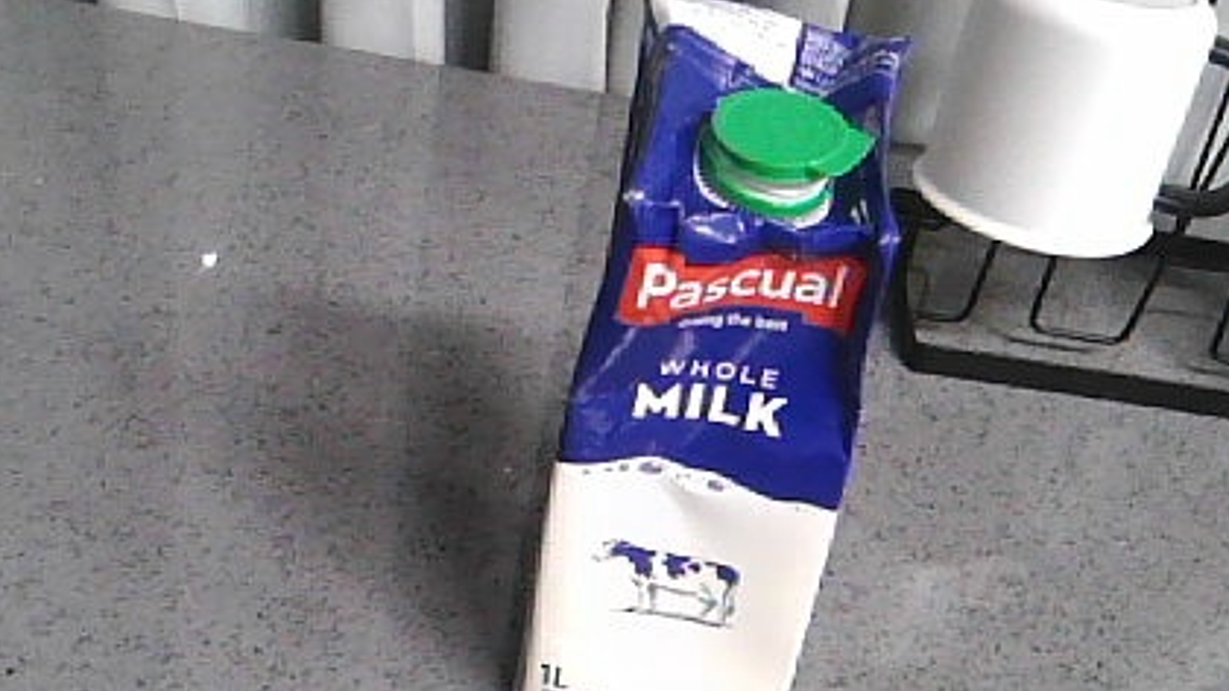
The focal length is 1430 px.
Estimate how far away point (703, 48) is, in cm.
32.7
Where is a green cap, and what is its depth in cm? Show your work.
Position in the image: (779, 144)
Edges: (717, 104), (829, 190)
Span in the image = √((829 - 717)² + (190 - 104)²) = 141 px
Physical span ≈ 3.2 cm
Distance = focal length · physical span / span in the image = 1430 · 3.2 / 141 = 32.5 cm
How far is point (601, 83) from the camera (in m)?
0.741
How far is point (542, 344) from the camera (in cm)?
56.7
